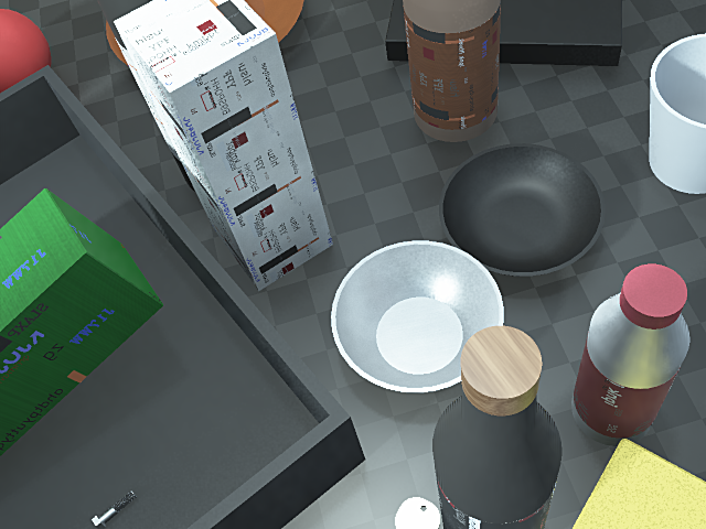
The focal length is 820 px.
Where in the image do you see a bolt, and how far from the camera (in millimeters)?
(113, 510), 524 millimeters

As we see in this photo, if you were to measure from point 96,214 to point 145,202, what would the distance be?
85 millimetres

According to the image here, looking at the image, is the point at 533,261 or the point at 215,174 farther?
the point at 533,261

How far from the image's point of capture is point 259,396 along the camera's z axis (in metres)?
0.562

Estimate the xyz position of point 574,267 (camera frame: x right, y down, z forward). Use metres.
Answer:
(0.159, 0.002, 0.587)

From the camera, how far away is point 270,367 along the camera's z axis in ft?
1.878

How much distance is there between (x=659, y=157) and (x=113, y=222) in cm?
42.3

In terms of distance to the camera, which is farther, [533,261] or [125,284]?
[533,261]

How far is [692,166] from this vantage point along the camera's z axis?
0.575 meters

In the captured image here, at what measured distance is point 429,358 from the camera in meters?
0.559

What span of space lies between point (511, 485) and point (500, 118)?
383 millimetres

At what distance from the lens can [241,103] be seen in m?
0.468

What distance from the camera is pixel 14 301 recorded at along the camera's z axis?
0.465m

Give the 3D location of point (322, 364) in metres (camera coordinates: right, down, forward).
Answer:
(-0.021, 0.070, 0.572)

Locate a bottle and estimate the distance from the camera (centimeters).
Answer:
[631, 356], 42.1 centimeters

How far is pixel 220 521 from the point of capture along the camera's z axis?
1.466 ft

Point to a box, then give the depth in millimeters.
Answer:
(232, 127), 477 millimeters

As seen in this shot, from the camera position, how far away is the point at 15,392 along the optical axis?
0.494 meters

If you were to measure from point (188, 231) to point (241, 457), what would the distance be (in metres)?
0.155

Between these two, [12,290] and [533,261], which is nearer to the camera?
[12,290]
